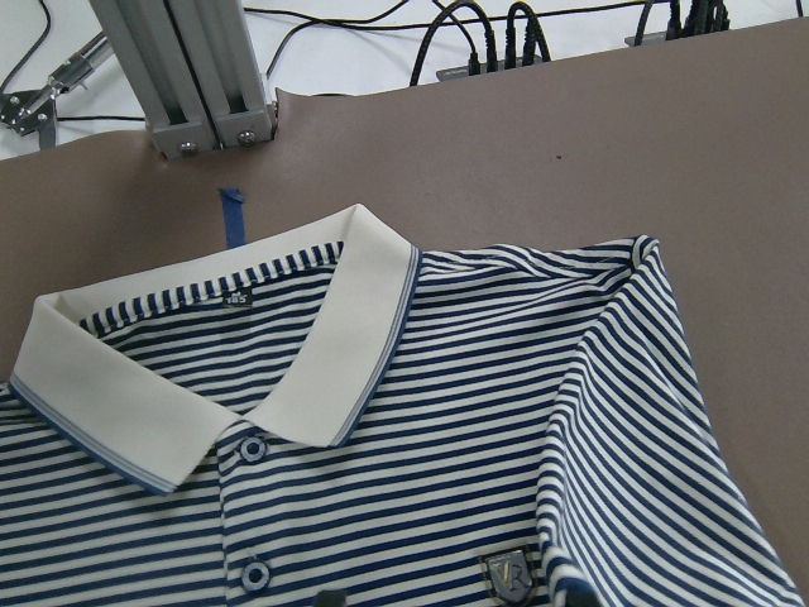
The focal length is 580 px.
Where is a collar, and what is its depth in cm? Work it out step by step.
Location: (149, 429)
Edges: (40, 414), (407, 308)
Size in pixels = sqrt((407 - 40)^2 + (414 - 308)^2) = 382 px
True size ≈ 16.9 cm
Distance = focal length * true size / size in pixels = 580 * 16.9 / 382 = 25.7 cm
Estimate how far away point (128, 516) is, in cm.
23.7
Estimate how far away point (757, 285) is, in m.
0.30
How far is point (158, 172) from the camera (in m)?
0.33
